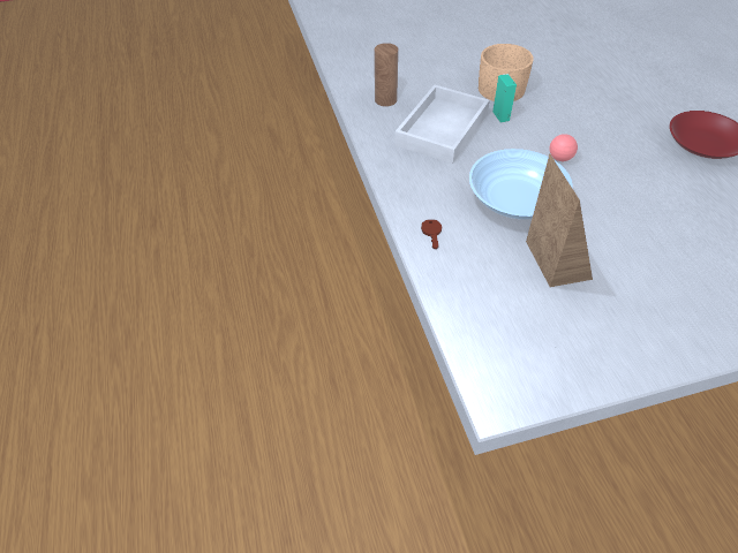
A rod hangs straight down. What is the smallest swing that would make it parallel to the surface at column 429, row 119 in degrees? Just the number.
90
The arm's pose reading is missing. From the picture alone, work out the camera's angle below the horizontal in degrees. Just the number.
50
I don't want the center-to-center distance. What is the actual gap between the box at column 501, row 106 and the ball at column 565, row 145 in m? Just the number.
0.08
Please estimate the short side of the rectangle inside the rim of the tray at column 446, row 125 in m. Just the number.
0.07
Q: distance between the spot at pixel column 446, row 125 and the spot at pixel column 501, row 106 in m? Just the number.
0.08
